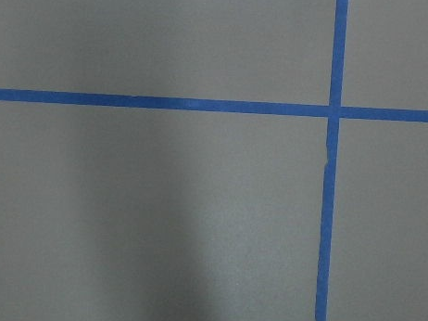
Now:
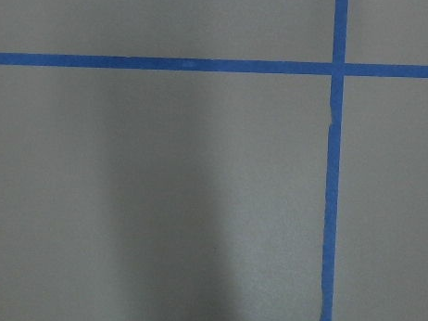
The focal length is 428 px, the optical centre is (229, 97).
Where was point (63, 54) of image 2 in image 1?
[68, 91]
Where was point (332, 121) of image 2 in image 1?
[327, 161]
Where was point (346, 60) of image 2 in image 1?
[343, 104]
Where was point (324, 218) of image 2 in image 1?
[319, 252]
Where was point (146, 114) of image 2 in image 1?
[150, 151]
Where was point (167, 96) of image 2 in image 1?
[170, 135]
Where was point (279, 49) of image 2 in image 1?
[279, 92]
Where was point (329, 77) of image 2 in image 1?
[325, 119]
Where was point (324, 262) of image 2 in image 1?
[318, 293]
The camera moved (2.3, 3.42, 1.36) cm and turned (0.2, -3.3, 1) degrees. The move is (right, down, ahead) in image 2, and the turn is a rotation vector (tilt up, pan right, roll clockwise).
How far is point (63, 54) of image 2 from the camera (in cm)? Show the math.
In image 1: (68, 91)
Lens distortion: small
Without the rotation = (68, 91) rotated by (-0.2, 3.3, -1) degrees = (96, 95)
Parallax in y = 95 - 54 = 41 px
Pixels from centre = 95 - 97 = -2 px
Depth = (focal length * move down - pixels from centre * move ahead) / parallax = (428 * 3.42 - (-2) * 1.36) / 41 = (1463.76 - (-2.72)) / 41 = 1466.48 / 41 = 35.8 cm
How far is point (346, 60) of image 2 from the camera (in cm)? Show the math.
In image 1: (343, 104)
Lens distortion: small
Without the rotation = (343, 104) rotated by (-0.2, 3.3, -1) degrees = (370, 103)
Parallax in y = 103 - 60 = 43 px
Pixels from centre = 103 - 97 = 6 px
Depth = (focal length * move down - pixels from centre * move ahead) / parallax = (428 * 3.42 - 6 * 1.36) / 43 = (1463.76 - 8.16) / 43 = 1455.6 / 43 = 33.9 cm
